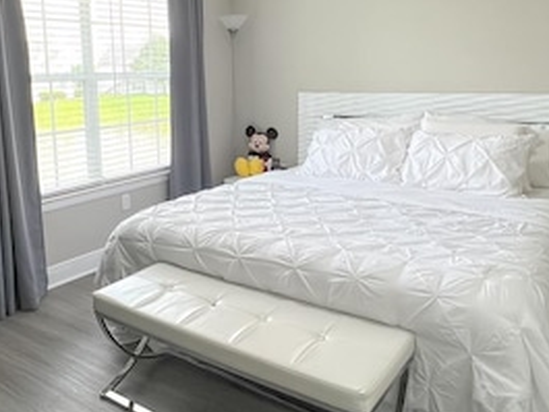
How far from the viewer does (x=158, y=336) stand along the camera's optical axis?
2018mm

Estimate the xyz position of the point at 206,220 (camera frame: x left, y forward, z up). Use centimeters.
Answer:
(33, 253, -5)

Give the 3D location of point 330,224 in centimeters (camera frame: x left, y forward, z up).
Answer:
(-25, 250, -7)

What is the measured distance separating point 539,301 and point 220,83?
3.23 meters

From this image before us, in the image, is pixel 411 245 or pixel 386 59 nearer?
pixel 411 245

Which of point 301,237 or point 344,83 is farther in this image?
point 344,83

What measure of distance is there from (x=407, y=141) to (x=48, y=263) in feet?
7.94

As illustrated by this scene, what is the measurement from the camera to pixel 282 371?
1.74 meters

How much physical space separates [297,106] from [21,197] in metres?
2.23

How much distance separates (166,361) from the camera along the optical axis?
2610 millimetres

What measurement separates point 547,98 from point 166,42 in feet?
8.87

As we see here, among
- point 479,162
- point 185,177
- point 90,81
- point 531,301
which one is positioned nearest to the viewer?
point 531,301

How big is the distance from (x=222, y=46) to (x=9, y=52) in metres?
1.96

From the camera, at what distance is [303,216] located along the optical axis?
104 inches

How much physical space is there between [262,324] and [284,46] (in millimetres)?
2897

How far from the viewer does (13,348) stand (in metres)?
2.73

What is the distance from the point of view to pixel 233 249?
7.44 feet

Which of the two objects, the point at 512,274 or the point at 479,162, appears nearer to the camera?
the point at 512,274

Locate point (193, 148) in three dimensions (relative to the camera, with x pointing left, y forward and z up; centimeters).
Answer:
(66, 422, 49)

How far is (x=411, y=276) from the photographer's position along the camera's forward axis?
193 cm

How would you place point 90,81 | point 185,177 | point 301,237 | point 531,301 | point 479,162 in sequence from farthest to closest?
point 185,177, point 90,81, point 479,162, point 301,237, point 531,301

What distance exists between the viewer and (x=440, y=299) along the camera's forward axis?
1834 mm

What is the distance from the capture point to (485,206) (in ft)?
8.98
